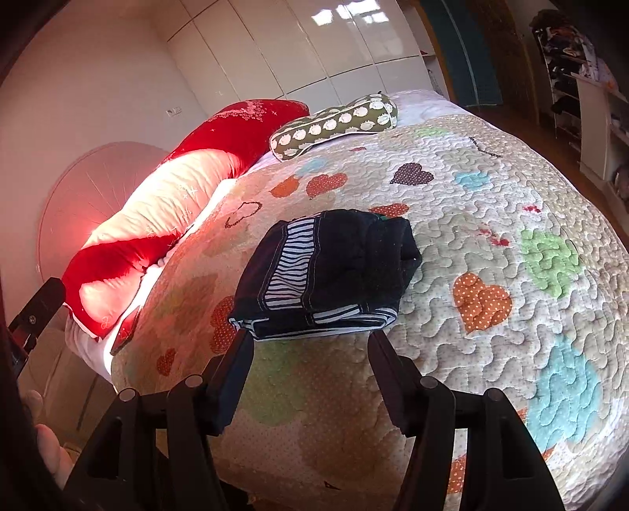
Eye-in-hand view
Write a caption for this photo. A two-armed view of black grippers facing a folded dark garment on a colorful quilted bed.
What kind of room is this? A bedroom
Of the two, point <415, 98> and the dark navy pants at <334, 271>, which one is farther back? point <415, 98>
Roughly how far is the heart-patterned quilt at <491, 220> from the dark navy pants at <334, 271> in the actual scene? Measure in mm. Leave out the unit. 198
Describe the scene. A folded dark garment with striped panels lies on a bed covered by a pale quilt with colorful hearts and other shapes. Red pillows and a green patterned cushion sit toward the far side, near a white wall and glossy cabinets. Black gripper fingers reach in from the bottom of the view, and cluttered shelves stand at the right.
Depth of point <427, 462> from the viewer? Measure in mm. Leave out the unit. 41
